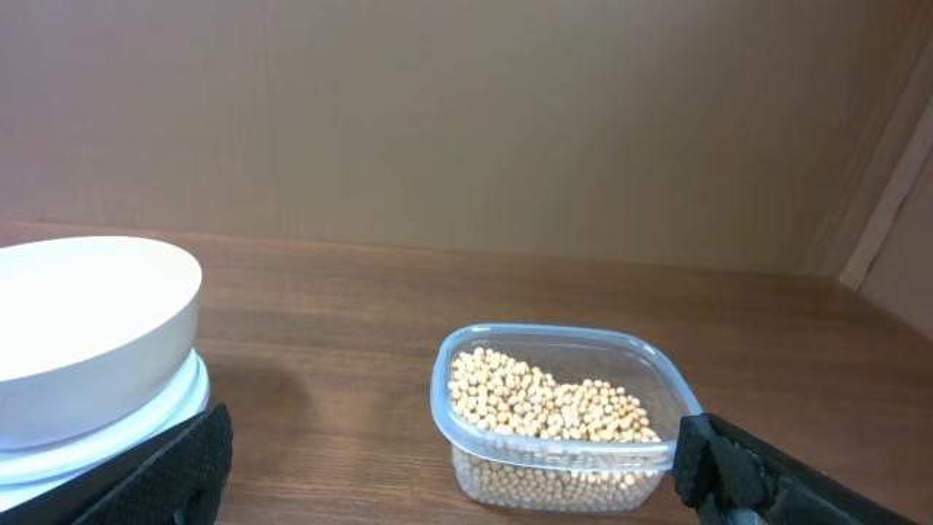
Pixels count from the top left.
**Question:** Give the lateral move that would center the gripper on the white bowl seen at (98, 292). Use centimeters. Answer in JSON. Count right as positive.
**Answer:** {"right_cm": -27.3}

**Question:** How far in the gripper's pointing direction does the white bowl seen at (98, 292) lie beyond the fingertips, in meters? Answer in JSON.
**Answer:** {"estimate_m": 0.234}

